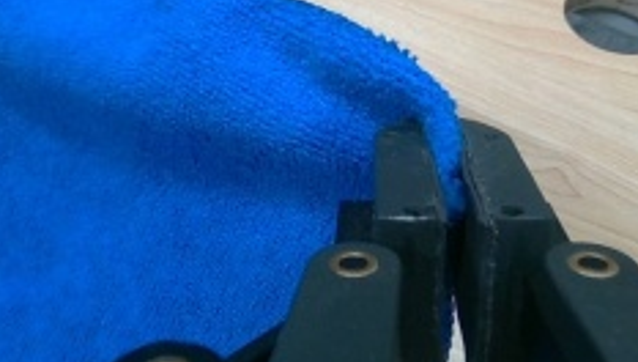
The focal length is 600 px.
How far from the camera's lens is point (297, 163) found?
0.404 ft

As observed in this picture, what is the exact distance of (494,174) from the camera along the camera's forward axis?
0.09m

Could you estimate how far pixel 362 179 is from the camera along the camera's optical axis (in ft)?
0.39

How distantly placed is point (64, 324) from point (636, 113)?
211 mm

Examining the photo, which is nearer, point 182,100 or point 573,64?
point 182,100

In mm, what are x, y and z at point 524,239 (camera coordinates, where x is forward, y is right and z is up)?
(74, 26, -8)

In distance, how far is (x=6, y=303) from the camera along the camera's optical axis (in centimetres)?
17.9

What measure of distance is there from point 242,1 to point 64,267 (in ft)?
0.29

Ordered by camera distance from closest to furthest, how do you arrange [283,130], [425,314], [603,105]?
[425,314] < [283,130] < [603,105]

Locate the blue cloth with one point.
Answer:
[53, 160]

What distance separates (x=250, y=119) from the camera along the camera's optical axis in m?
0.13

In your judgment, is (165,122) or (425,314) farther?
(165,122)

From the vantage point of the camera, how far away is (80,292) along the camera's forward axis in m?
0.17

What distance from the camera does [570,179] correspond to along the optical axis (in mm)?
212

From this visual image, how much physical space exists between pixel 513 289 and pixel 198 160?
0.292ft

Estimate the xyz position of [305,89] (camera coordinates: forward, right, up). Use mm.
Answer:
(125, -3, 19)

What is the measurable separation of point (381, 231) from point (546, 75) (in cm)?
19.1

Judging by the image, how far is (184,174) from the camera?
0.15 metres
